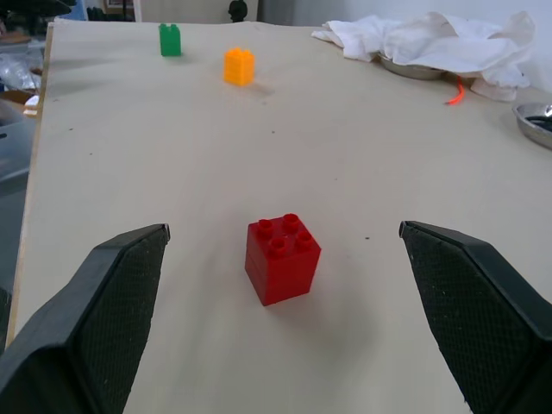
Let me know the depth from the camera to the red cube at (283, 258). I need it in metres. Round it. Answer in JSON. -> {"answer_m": 0.17}
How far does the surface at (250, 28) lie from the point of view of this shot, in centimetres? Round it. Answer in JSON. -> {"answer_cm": 78}
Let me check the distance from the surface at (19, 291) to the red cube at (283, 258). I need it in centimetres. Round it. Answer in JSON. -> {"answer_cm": 14}
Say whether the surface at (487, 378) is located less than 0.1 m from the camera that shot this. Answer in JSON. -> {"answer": true}
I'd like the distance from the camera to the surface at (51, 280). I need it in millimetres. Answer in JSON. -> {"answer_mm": 183}
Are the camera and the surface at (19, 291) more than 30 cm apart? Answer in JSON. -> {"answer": false}
